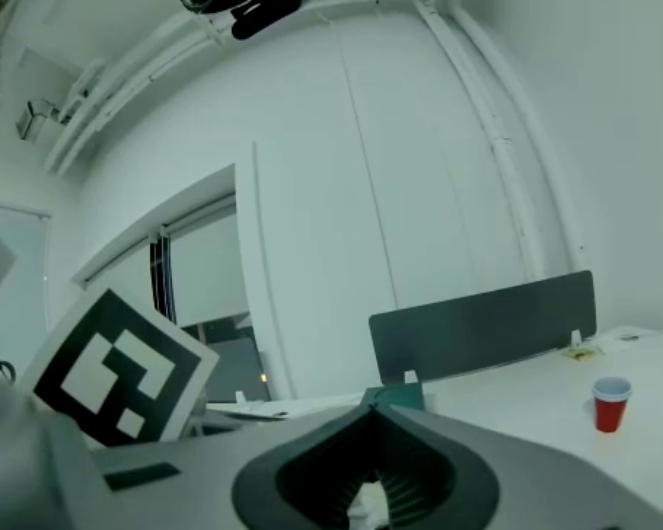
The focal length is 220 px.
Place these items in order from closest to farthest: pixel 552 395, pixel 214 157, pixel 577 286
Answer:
pixel 552 395 < pixel 577 286 < pixel 214 157

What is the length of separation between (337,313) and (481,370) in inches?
21.21

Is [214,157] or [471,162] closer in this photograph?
[471,162]

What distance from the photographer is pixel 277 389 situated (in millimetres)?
797

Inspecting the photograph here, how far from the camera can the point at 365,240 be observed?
2.640 feet

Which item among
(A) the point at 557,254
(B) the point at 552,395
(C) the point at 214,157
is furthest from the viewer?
(C) the point at 214,157

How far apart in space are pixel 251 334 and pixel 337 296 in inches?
21.03

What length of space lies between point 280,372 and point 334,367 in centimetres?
21.8

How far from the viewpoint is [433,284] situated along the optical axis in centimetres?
71.8

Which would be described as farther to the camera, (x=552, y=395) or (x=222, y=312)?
(x=222, y=312)

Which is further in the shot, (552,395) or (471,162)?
(471,162)

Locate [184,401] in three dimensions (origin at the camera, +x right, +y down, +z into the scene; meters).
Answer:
(-0.066, 0.054, 0.078)

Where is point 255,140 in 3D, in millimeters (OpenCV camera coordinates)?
(-375, -596, 1020)

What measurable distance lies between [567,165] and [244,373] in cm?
154.0

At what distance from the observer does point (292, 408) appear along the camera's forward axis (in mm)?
657

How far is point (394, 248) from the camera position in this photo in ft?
2.538

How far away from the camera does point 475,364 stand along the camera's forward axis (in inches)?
21.35

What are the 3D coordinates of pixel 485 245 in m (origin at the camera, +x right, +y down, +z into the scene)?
(0.556, -0.090, 0.686)

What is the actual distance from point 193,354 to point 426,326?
0.630 metres

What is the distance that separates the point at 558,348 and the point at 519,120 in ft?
3.327

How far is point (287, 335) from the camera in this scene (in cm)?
83.7

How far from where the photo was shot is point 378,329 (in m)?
0.637

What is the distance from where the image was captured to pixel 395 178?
810mm
